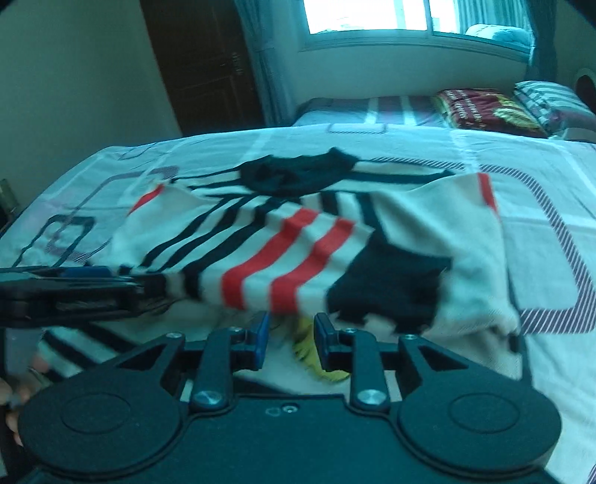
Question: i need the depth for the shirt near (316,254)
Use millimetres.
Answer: Roughly 223 millimetres

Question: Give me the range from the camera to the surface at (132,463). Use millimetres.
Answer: Roughly 32 millimetres

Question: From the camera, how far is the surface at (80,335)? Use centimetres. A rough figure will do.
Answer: Roughly 21 centimetres

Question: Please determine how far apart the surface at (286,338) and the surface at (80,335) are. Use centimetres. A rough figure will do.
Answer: Roughly 21 centimetres

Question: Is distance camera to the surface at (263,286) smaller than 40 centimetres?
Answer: Yes

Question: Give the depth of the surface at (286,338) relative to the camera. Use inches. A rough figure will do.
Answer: Roughly 7 inches

